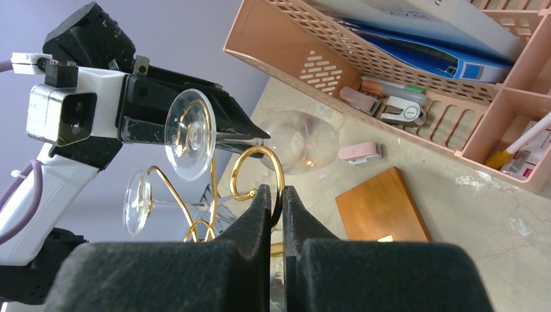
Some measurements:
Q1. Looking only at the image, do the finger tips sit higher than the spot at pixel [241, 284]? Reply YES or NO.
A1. YES.

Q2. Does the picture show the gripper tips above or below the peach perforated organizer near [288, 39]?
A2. The gripper tips appear below the peach perforated organizer near [288, 39] in the picture.

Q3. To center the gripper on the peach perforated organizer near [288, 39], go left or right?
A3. From what I can see, right.

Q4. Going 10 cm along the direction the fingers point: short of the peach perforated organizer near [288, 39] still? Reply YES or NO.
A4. YES

